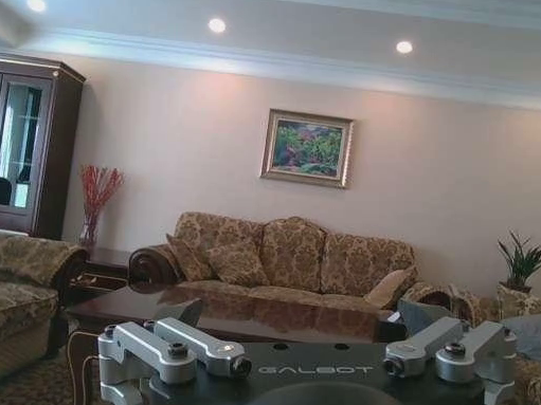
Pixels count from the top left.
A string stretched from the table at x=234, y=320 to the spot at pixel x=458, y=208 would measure 2.73 metres.
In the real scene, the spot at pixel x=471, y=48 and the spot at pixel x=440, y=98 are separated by 0.65 metres, point to point.
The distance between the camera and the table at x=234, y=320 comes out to 1.93 metres.
